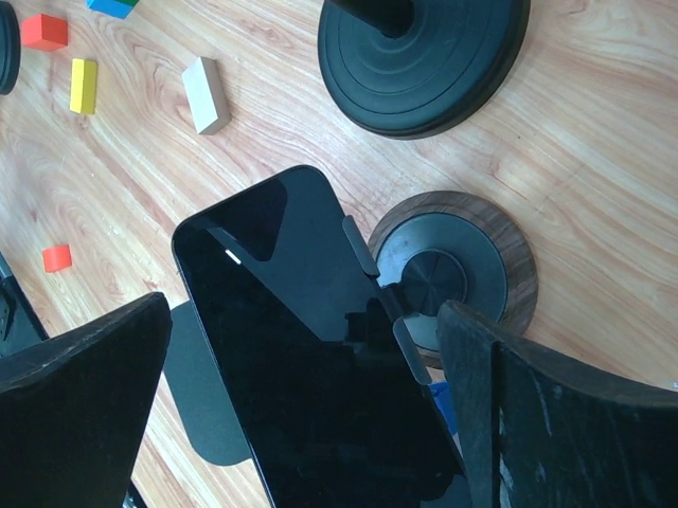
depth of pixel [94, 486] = 0.101 metres
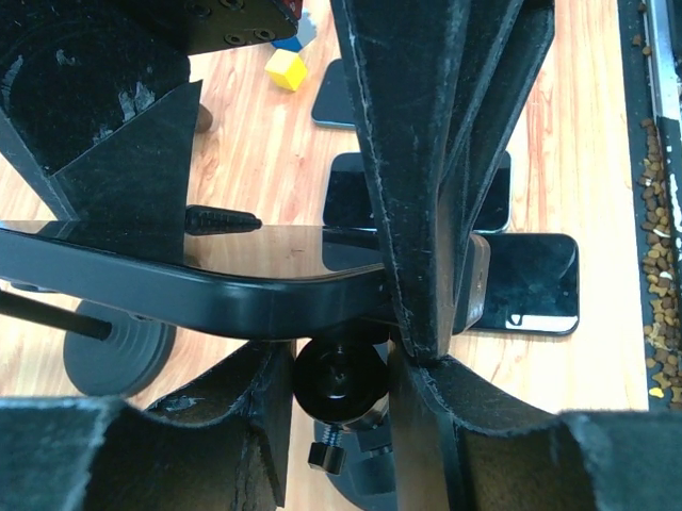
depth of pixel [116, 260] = 0.074 metres
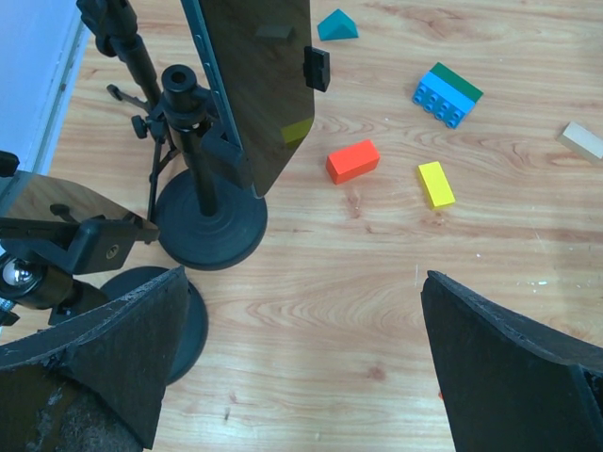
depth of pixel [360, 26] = 0.518 metres
